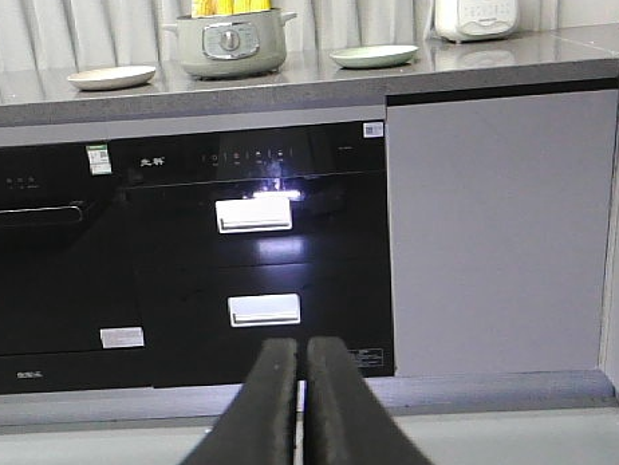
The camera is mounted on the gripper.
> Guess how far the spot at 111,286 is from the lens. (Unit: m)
1.54 meters.
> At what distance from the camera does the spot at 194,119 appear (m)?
1.39 meters.
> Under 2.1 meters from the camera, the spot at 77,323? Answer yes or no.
Yes.
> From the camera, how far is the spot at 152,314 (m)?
1.57 meters.
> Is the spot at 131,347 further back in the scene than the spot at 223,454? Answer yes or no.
Yes.
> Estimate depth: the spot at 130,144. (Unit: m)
1.42 meters.
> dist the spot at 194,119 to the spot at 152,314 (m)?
0.48 meters.
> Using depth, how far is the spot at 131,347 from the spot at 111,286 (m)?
0.17 meters.
